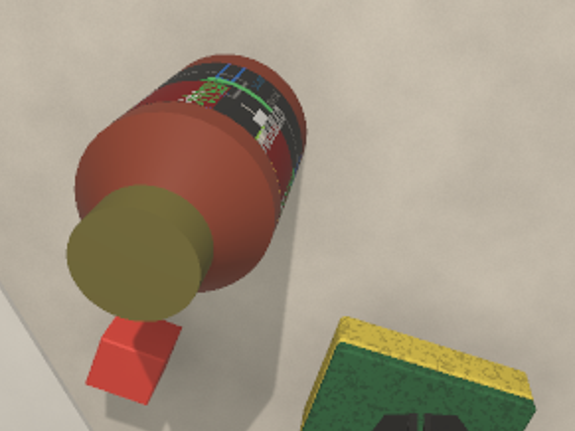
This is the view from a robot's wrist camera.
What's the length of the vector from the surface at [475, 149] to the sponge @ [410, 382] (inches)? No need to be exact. 4 inches
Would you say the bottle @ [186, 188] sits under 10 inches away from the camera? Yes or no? Yes
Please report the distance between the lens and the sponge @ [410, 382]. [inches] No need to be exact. 11 inches
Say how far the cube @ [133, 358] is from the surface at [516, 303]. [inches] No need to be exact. 6 inches
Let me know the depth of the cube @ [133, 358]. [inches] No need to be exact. 11 inches
